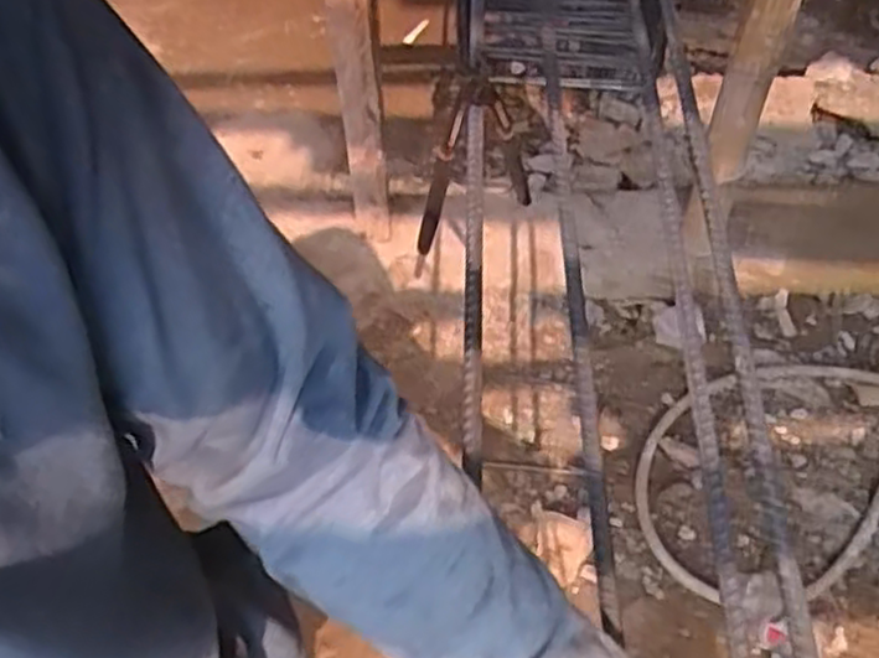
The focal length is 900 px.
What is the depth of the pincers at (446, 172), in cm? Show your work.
Opposite edges: (456, 81), (422, 261)
Actual span ≈ 17.0 cm
Span in the image = √((456 − 422)² + (261 − 81)²) = 183 px
Distance = focal length × actual span ÷ span in the image = 900 × 17.0 ÷ 183 = 83.6 cm
